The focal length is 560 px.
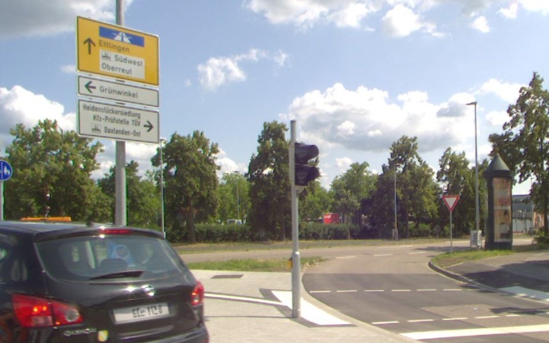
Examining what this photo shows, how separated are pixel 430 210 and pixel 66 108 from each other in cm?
5965

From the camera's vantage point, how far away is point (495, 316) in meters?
9.95

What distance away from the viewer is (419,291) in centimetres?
1377

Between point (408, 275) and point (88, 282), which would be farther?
point (408, 275)

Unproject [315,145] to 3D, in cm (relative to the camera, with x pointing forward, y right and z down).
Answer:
(981, 73, -43)

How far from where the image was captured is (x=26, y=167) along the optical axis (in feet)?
148

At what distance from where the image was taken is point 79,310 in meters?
3.91

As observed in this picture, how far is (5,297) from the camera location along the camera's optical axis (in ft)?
12.9

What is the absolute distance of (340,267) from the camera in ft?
70.9

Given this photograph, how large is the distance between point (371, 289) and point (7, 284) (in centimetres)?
1125

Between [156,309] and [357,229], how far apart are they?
6883cm

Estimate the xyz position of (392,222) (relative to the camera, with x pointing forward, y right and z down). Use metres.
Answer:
(66.73, 14.42, 5.93)

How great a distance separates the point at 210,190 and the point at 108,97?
36.8m

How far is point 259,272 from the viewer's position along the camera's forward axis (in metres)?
18.2

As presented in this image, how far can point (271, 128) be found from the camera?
184ft

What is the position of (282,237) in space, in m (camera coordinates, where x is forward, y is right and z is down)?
(56.57, 0.83, 6.50)

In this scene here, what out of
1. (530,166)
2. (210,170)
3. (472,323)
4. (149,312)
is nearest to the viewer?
(149,312)

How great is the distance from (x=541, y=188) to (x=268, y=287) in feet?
87.2

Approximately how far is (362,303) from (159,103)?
6774 mm

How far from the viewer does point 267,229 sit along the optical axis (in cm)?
5860

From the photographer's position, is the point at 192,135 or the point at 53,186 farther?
the point at 192,135

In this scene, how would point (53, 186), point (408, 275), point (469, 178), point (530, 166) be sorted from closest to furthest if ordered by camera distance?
point (408, 275)
point (530, 166)
point (53, 186)
point (469, 178)
